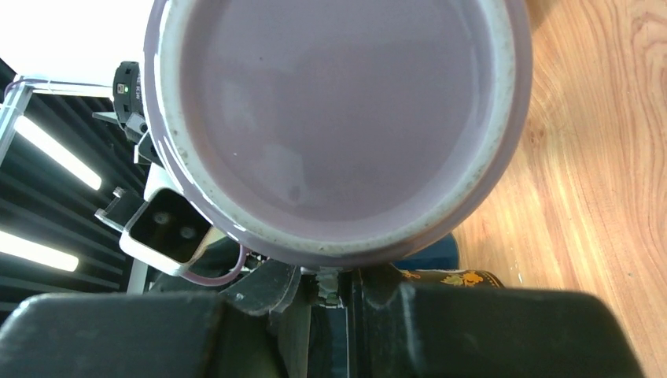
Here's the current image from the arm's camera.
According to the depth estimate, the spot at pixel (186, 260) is 208 millimeters from the camera.
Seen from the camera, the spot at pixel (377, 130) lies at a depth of 89 millimeters.
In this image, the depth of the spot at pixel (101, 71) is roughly 898 millimeters.
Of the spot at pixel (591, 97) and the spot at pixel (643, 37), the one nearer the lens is the spot at pixel (643, 37).
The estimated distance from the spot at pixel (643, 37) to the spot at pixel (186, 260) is 303 millimeters.
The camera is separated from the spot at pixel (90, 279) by 3514 millimeters.
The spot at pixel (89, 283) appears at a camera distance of 3520 millimeters.
